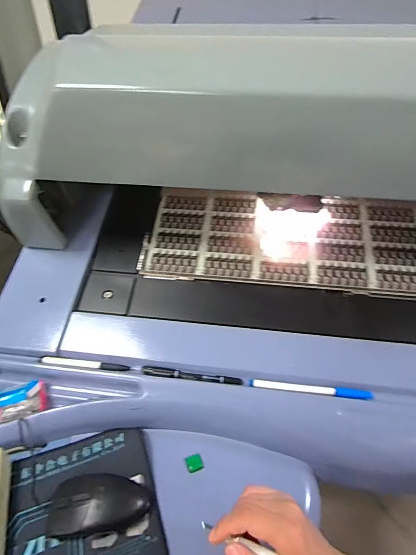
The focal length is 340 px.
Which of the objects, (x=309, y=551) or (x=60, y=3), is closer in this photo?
(x=309, y=551)

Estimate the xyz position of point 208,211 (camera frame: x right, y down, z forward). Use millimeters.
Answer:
(0, -119, 602)

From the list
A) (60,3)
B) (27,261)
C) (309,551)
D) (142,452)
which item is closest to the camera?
(309,551)

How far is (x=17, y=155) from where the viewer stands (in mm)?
470

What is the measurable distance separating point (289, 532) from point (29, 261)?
529 millimetres

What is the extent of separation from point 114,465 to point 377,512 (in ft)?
3.832

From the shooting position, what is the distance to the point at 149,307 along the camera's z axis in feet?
1.728

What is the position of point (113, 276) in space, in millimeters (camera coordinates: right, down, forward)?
(-155, -1, 548)

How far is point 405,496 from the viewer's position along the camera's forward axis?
3.696 feet

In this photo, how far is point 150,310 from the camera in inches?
20.71

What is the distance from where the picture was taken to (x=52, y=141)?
432 millimetres

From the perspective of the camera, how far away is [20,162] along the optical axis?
473 millimetres

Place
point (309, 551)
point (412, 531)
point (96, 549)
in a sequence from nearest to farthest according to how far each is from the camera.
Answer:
point (309, 551), point (96, 549), point (412, 531)

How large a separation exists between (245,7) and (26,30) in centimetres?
72.0

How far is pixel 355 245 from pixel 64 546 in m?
0.562

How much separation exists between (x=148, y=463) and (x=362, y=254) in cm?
44.3

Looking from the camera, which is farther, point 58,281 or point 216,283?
point 58,281

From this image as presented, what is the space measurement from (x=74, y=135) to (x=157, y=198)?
7.73 inches

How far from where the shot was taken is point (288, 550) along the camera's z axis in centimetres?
28.1

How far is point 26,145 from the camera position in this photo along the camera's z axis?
1.538 ft

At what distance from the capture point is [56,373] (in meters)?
0.487

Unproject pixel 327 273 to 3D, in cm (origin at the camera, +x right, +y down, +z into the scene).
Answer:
(18.9, -0.6, 52.9)

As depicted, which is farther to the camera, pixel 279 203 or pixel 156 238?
pixel 156 238
